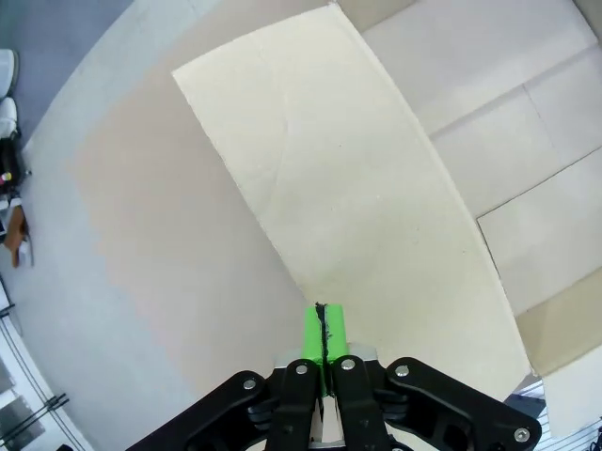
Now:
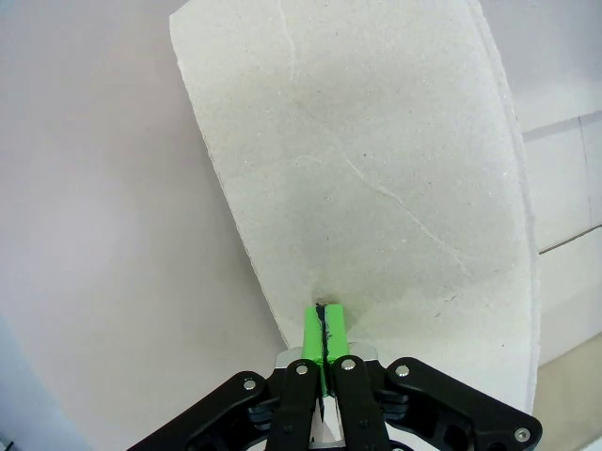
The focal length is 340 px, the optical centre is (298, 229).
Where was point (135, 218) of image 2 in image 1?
[237, 224]
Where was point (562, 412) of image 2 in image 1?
[570, 326]
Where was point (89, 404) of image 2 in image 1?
[210, 376]
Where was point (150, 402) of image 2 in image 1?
[257, 361]
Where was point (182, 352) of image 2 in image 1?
[277, 313]
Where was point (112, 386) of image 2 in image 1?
[228, 354]
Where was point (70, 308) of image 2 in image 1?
[195, 297]
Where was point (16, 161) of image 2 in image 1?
[146, 202]
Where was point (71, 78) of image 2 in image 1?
[177, 144]
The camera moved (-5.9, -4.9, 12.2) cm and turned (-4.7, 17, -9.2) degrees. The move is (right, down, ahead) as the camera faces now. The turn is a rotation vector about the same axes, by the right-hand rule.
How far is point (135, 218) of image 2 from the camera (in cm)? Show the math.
In image 1: (237, 224)
Lens distortion: too large to triangulate
Estimated depth ≈ 22.9 cm
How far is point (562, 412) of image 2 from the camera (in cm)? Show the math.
In image 1: (570, 326)
Lens distortion: too large to triangulate
Estimated depth ≈ 18.9 cm
